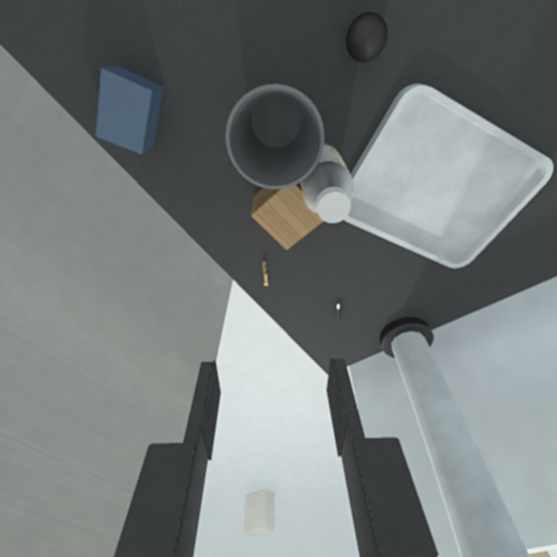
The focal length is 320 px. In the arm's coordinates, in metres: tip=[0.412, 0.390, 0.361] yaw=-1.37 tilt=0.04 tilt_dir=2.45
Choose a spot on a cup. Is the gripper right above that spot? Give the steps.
Cup: pixel (275, 136)
Spot straight below the gripper: (278, 169)
Error right in the image ≈ -0.003 m
Error up in the image ≈ 0.038 m
Image right, in the arm's axes = (cos(yaw), sin(yaw)) = (cos(-1.37), sin(-1.37)) = (0.199, -0.980)
Image up, in the arm's axes = (-sin(yaw), cos(yaw)) = (0.980, 0.199)
Move = error right · image right + error up · image up = -0.003 · (0.199, -0.980) + 0.038 · (0.980, 0.199) = (0.037, 0.011) m
Goal = tip + move = (0.412, 0.390) + (0.037, 0.011) = (0.449, 0.401) m
Distance to move = √(0.037² + 0.011²) = 0.039 m
Lined up (within 0.02 m)? 0.039 ≥ 0.02, so no
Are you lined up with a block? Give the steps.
Block: pixel (127, 108)
Spot straight below the gripper: (278, 169)
Error right in the image ≈ -0.155 m
Error up in the image ≈ 0.074 m
Image right, in the arm's axes = (cos(yaw), sin(yaw)) = (cos(-1.37), sin(-1.37)) = (0.199, -0.980)
Image up, in the arm's axes = (-sin(yaw), cos(yaw)) = (0.980, 0.199)
Move = error right · image right + error up · image up = -0.155 · (0.199, -0.980) + 0.074 · (0.980, 0.199) = (0.042, 0.167) m
Goal = tip + move = (0.412, 0.390) + (0.042, 0.167) = (0.454, 0.557) m
Distance to move = √(0.042² + 0.167²) = 0.172 m
Lined up (within 0.02 m)? 0.172 ≥ 0.02, so no
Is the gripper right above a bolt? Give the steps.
Bolt: pixel (265, 274)
Spot straight below the gripper: (278, 169)
Error right in the image ≈ -0.021 m
Error up in the image ≈ -0.158 m
Image right, in the arm's axes = (cos(yaw), sin(yaw)) = (cos(-1.37), sin(-1.37)) = (0.199, -0.980)
Image up, in the arm's axes = (-sin(yaw), cos(yaw)) = (0.980, 0.199)
Move = error right · image right + error up · image up = -0.021 · (0.199, -0.980) + (-0.158) · (0.980, 0.199) = (-0.159, -0.011) m
Goal = tip + move = (0.412, 0.390) + (-0.159, -0.011) = (0.253, 0.379) m
Distance to move = √((-0.159)² + (-0.011)²) = 0.159 m
Lined up (within 0.02 m)? 0.159 ≥ 0.02, so no
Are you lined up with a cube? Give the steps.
Cube: pixel (284, 214)
Spot straight below the gripper: (278, 169)
Error right in the image ≈ 0.008 m
Error up in the image ≈ -0.034 m
Image right, in the arm's axes = (cos(yaw), sin(yaw)) = (cos(-1.37), sin(-1.37)) = (0.199, -0.980)
Image up, in the arm's axes = (-sin(yaw), cos(yaw)) = (0.980, 0.199)
Move = error right · image right + error up · image up = 0.008 · (0.199, -0.980) + (-0.034) · (0.980, 0.199) = (-0.032, -0.015) m
Goal = tip + move = (0.412, 0.390) + (-0.032, -0.015) = (0.380, 0.375) m
Distance to move = √((-0.032)² + (-0.015)²) = 0.035 m
Lined up (within 0.02 m)? 0.035 ≥ 0.02, so no
